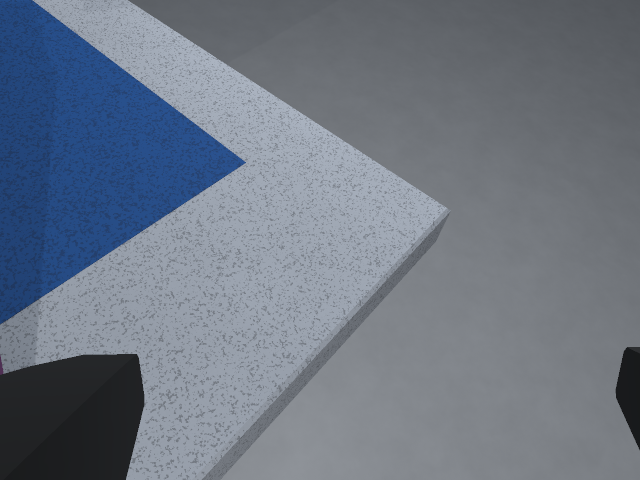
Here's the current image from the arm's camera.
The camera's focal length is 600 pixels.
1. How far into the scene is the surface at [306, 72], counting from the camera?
The depth is 150 cm.
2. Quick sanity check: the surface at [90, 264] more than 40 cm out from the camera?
No.
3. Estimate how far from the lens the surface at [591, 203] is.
Estimated at 136 cm.
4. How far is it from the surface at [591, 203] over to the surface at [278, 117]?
121 cm or so.
